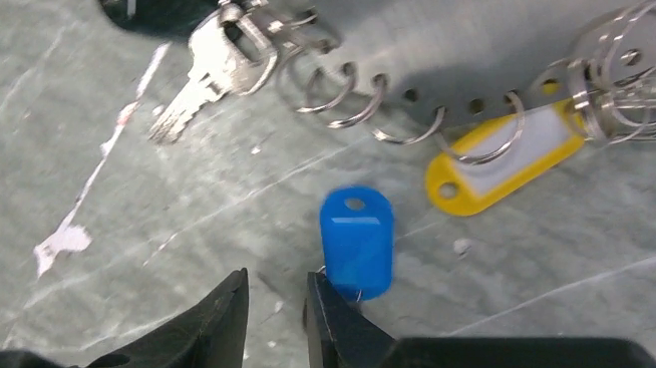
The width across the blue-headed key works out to 0.9 inches.
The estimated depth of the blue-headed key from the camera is 5.3 inches.
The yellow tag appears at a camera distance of 5.0 inches.
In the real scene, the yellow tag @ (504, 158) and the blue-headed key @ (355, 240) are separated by 1.9 inches, point to point.
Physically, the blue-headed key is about 1.5 inches in length.
